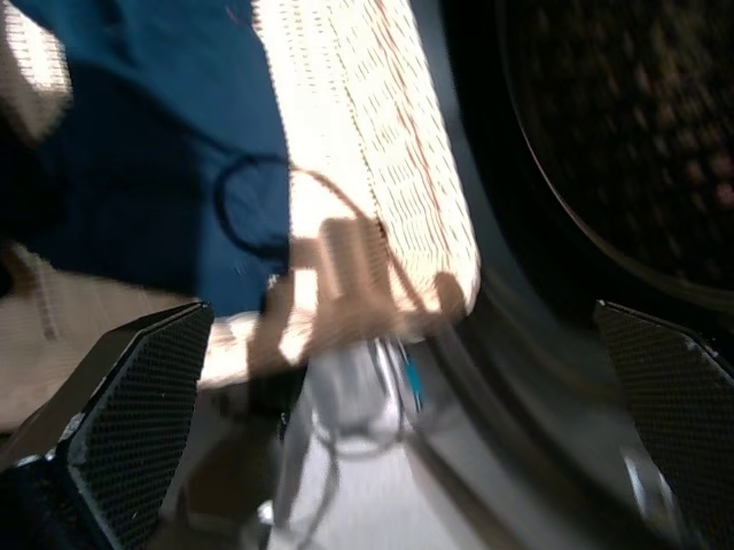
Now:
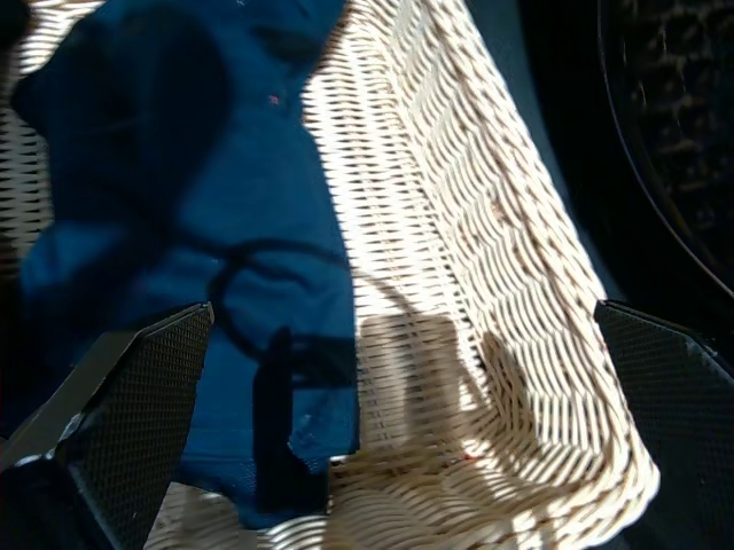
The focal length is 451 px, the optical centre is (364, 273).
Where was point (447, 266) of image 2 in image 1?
[363, 158]
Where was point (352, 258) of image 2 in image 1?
[290, 146]
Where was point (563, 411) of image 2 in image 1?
[428, 262]
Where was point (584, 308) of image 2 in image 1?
[444, 192]
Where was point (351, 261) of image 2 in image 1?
[289, 149]
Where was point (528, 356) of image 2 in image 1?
[410, 225]
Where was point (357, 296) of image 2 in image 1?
[293, 176]
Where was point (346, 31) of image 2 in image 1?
out of view
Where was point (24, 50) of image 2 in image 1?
out of view
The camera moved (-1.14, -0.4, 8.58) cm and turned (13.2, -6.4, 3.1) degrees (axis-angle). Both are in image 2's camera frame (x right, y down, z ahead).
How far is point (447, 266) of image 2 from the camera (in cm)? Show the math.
Match in image 1: (363, 158)
Lens distortion: small
With the camera's turn undone = (363, 158) rotated by (-13.2, 6.4, -3.1) degrees = (410, 263)
Shift in x = 410 − 447 = -37 px
Pixels from centre = 410 − 364 = 46 px
Depth = (focal length × move right − pixels from centre × move ahead) / shift = (451 × (-1.14) − 46 × 8.58) / (-37) = (-514.14 − 394.68) / (-37) = -908.82 / (-37) = 24.6 cm
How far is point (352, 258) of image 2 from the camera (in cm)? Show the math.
Match in image 1: (290, 146)
Lens distortion: small
With the camera's turn undone = (290, 146) rotated by (-13.2, 6.4, -3.1) degrees = (339, 257)
Shift in x = 339 − 352 = -13 px
Pixels from centre = 339 − 364 = -25 px
Depth = (focal length × move right − pixels from centre × move ahead) / shift = (451 × (-1.14) − (-25) × 8.58) / (-13) = (-514.14 − (-214.5)) / (-13) = -299.64 / (-13) = 23.0 cm
